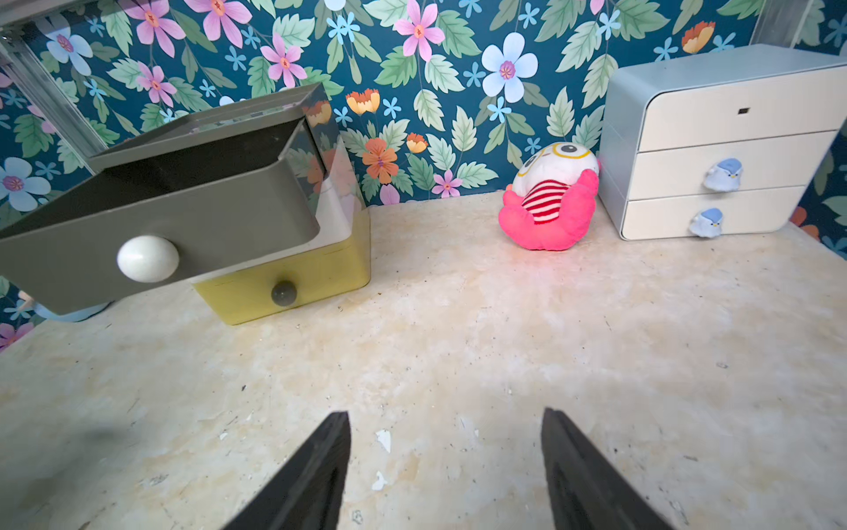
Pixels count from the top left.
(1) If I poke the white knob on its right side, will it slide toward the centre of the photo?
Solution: no
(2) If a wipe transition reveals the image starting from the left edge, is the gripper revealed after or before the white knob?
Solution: after
